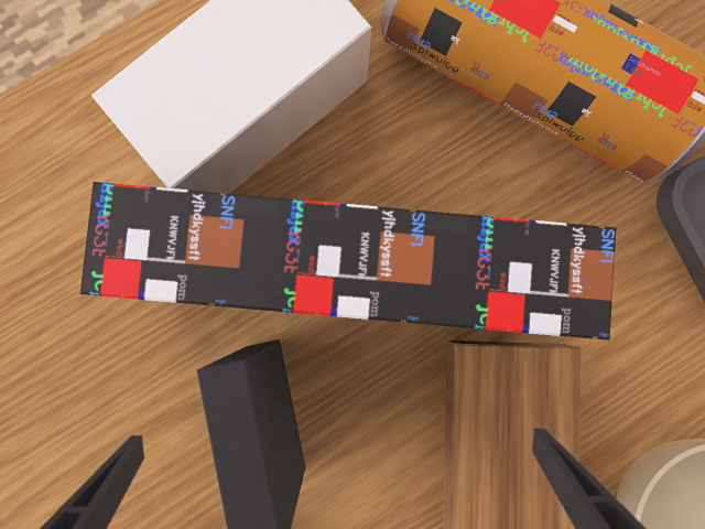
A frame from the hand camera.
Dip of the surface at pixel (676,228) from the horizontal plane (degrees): 89
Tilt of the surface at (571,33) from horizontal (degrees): 8
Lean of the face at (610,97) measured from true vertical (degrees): 54
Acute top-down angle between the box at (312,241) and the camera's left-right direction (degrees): 5
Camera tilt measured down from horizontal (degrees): 86
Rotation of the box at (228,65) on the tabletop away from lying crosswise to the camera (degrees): 40
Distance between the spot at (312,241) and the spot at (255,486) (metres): 0.074
